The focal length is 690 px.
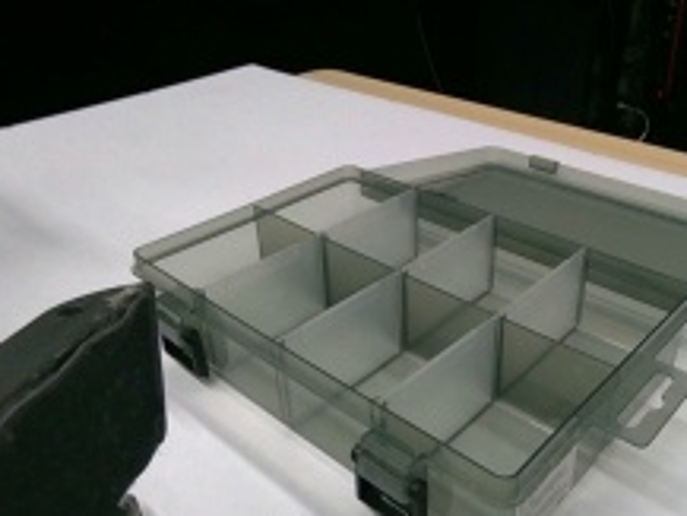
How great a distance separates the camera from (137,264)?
300 millimetres

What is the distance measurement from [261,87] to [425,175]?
0.300 m

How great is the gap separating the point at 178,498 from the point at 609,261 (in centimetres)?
18.5

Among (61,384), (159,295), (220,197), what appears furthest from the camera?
(220,197)

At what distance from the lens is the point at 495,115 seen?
60.7 centimetres

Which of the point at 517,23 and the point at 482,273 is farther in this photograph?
the point at 517,23

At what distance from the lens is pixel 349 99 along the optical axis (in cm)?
61.5

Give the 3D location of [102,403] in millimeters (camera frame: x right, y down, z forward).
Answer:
(-25, 15, 75)

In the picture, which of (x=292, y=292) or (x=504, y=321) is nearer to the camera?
(x=504, y=321)

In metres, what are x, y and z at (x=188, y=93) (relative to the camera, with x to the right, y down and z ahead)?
(-0.143, -0.155, 0.667)

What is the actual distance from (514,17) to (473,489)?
4.542 ft

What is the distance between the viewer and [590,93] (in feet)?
4.571

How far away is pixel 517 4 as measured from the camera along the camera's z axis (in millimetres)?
1391

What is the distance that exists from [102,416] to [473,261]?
0.248m

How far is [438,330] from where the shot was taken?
27.3cm

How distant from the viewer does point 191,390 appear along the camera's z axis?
286mm

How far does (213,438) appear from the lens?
0.855 feet

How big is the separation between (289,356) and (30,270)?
0.215 meters

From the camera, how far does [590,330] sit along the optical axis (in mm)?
291

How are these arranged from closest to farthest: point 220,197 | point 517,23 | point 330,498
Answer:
point 330,498 < point 220,197 < point 517,23

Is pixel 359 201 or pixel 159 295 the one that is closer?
pixel 159 295

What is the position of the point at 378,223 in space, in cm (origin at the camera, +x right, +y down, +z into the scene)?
(1.8, -1.7, 32.9)

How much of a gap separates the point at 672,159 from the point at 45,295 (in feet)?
1.392
